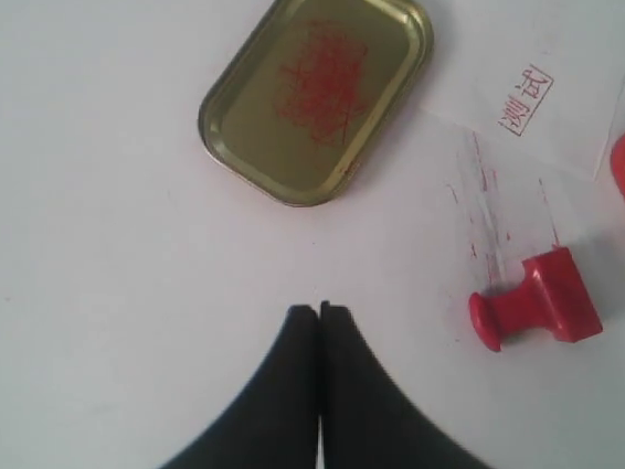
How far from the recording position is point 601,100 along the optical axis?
0.975 ft

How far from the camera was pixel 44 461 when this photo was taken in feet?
0.80

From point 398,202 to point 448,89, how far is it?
7.1 centimetres

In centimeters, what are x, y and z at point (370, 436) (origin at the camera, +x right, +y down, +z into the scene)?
(0.7, 2.6, 7.2)

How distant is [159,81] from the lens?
282mm

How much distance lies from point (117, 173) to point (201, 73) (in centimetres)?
6.8

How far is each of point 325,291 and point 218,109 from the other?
10.8 centimetres

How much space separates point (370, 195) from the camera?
0.912ft

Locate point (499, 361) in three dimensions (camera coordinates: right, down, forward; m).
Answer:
(0.089, 0.060, 0.266)

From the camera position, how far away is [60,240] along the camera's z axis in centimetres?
26.3

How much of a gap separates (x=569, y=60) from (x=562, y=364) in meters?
0.16

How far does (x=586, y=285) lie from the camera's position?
10.90 inches

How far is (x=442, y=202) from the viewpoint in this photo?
28.0 cm

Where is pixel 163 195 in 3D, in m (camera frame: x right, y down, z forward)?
(-0.074, -0.019, 0.270)

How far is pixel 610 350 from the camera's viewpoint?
27.1 cm

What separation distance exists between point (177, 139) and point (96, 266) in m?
0.07

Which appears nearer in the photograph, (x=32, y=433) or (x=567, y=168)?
(x=32, y=433)

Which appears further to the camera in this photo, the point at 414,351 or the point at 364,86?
the point at 364,86

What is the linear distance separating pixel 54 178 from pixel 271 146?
0.352 ft

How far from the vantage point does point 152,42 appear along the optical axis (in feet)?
0.94
